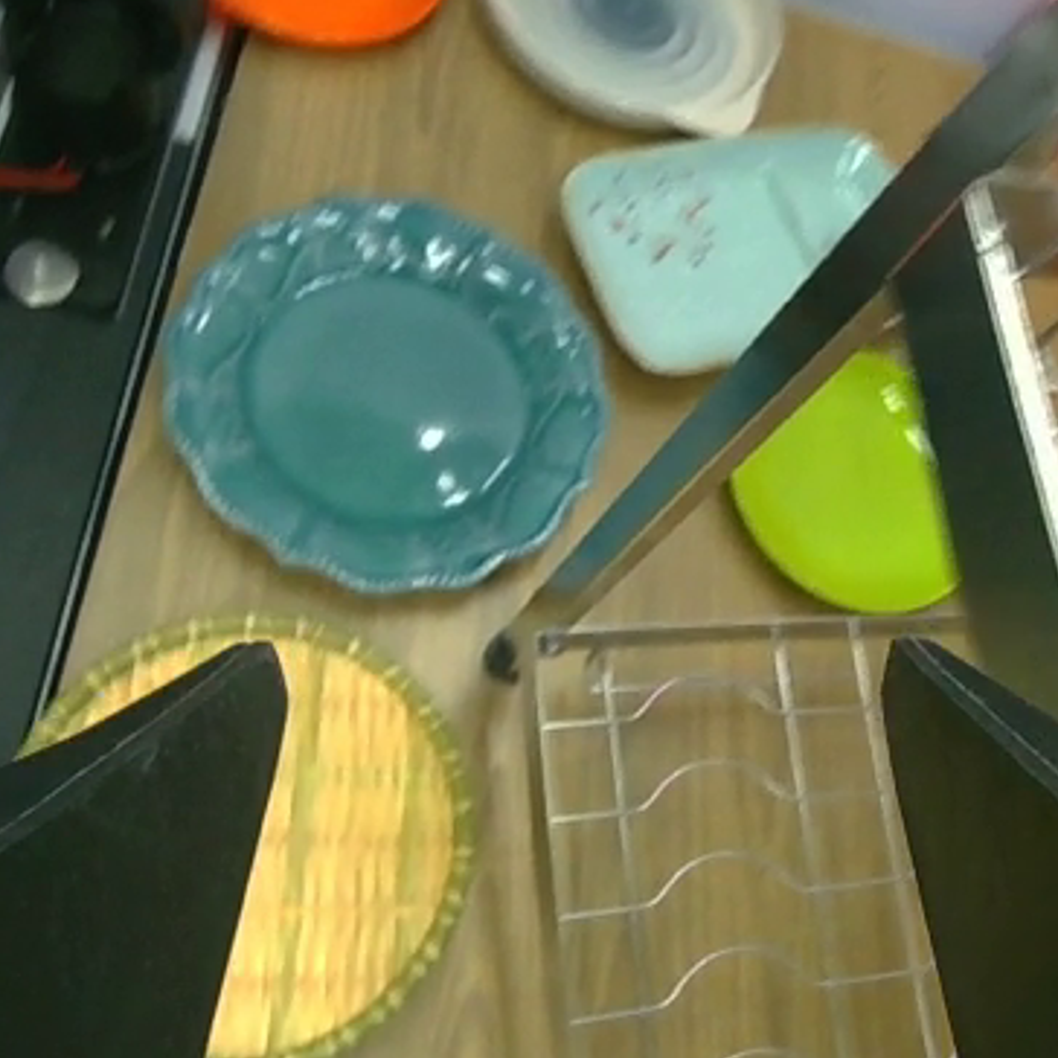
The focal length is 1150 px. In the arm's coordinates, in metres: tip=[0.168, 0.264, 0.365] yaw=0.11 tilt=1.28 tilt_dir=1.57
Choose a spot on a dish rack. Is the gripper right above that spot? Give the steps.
Dish rack: pixel (762, 1056)
Going straight down, the gripper lands at: (321, 881)
Offset right in the picture: about 0.194 m
Offset up in the picture: about -0.069 m
Picture right, in the arm's axes = (cos(yaw), sin(yaw)) = (cos(0.11), sin(0.11)) = (0.994, 0.110)
Picture up, in the arm's axes = (-sin(yaw), cos(yaw)) = (-0.110, 0.994)
Move = offset right * picture right + offset up * picture up = 0.194 * (0.994, 0.110) + (-0.069) * (-0.110, 0.994) = (0.200, -0.047) m
New position = tip + move = (0.168, 0.264) + (0.200, -0.047) = (0.368, 0.217) m
Distance to move = sqrt(0.200^2 + (-0.047)^2) = 0.205 m
Lined up (within 0.02 m)? 0.205 >= 0.02, so no
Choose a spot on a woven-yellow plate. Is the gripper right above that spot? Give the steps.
Woven-yellow plate: pixel (361, 873)
Going straight down, the gripper lands at: (321, 881)
Offset right in the picture: about 0.016 m
Offset up in the picture: about 0.004 m
Picture right, in the arm's axes = (cos(yaw), sin(yaw)) = (cos(0.11), sin(0.11)) = (0.994, 0.110)
Picture up, in the arm's axes = (-sin(yaw), cos(yaw)) = (-0.110, 0.994)
Move = offset right * picture right + offset up * picture up = 0.016 * (0.994, 0.110) + 0.004 * (-0.110, 0.994) = (0.015, 0.006) m
New position = tip + move = (0.168, 0.264) + (0.015, 0.006) = (0.183, 0.270) m
Distance to move = sqrt(0.015^2 + 0.006^2) = 0.016 m
Lined up (within 0.02 m)? 0.016 < 0.02, so yes
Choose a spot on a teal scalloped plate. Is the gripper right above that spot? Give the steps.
Teal scalloped plate: pixel (388, 408)
Going straight down, the gripper lands at: (321, 881)
Offset right in the picture: about 0.013 m
Offset up in the picture: about 0.217 m
Picture right, in the arm's axes = (cos(yaw), sin(yaw)) = (cos(0.11), sin(0.11)) = (0.994, 0.110)
Picture up, in the arm's axes = (-sin(yaw), cos(yaw)) = (-0.110, 0.994)
Move = offset right * picture right + offset up * picture up = 0.013 * (0.994, 0.110) + 0.217 * (-0.110, 0.994) = (-0.011, 0.217) m
New position = tip + move = (0.168, 0.264) + (-0.011, 0.217) = (0.157, 0.481) m
Distance to move = sqrt((-0.011)^2 + 0.217^2) = 0.217 m
Lined up (within 0.02 m)? 0.217 >= 0.02, so no
